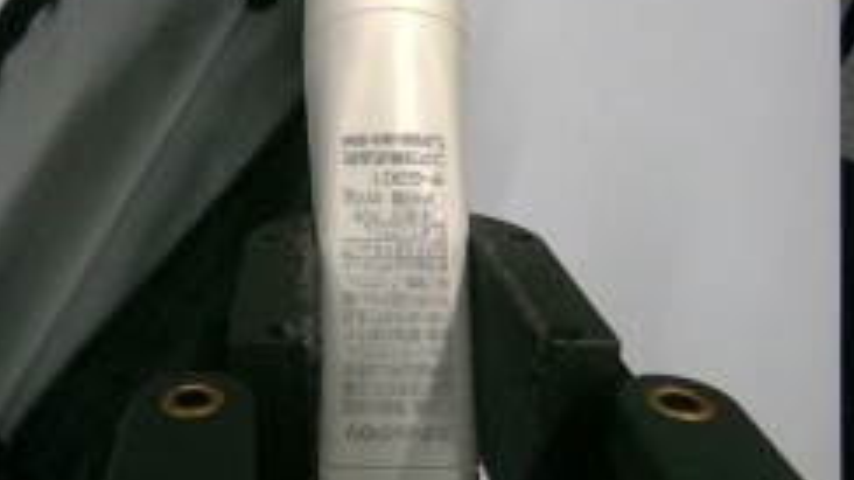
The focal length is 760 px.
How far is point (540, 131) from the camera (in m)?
0.253
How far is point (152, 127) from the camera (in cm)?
25.4
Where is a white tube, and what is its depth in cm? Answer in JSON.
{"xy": [393, 229], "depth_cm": 10.4}
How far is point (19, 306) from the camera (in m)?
0.213
